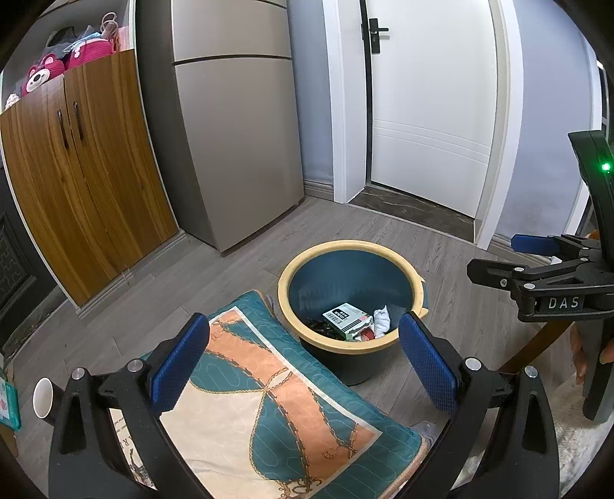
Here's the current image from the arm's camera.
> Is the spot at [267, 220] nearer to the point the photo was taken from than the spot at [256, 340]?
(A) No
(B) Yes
(A)
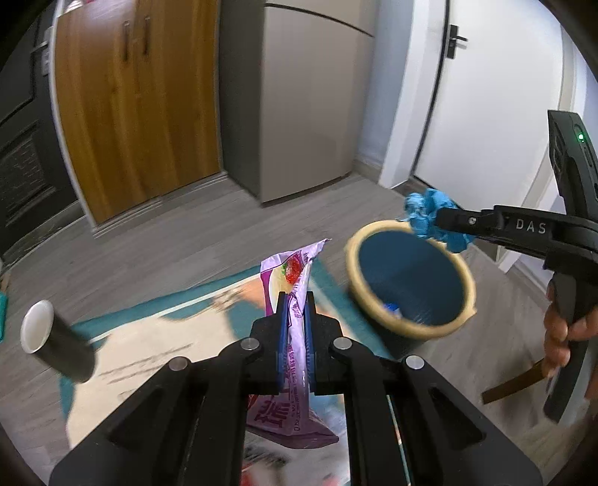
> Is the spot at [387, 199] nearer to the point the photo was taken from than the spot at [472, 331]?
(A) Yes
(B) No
(B)
